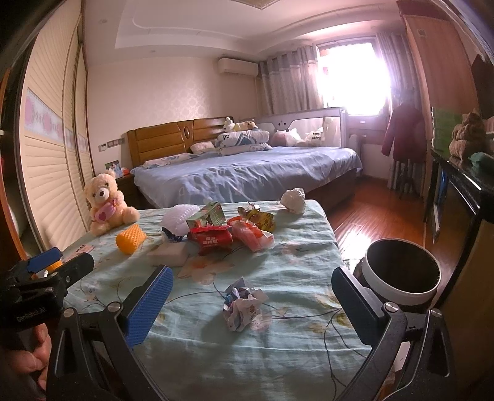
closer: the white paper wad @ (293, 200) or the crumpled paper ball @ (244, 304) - the crumpled paper ball
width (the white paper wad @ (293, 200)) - 6.5 cm
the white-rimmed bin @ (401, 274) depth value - 35.4 cm
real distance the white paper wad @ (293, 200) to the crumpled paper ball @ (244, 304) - 33.7 cm
